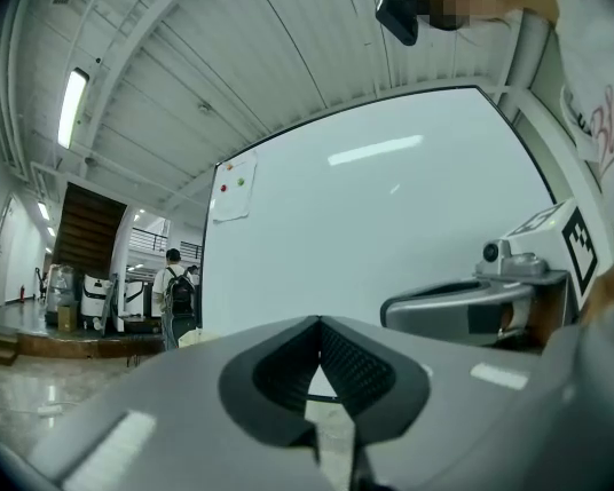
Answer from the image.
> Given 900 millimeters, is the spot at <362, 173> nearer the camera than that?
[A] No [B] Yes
[B]
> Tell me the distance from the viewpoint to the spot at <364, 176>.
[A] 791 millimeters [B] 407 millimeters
[B]
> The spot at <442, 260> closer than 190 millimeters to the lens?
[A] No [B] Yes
[A]
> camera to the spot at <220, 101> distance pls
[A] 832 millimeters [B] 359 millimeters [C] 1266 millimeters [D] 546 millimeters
[C]
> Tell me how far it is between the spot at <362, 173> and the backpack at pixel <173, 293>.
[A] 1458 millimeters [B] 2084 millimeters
[B]
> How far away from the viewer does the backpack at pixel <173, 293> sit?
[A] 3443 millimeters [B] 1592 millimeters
[B]
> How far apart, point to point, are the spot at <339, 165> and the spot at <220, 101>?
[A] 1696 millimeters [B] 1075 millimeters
[A]
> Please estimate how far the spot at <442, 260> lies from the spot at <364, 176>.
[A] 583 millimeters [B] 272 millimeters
[B]
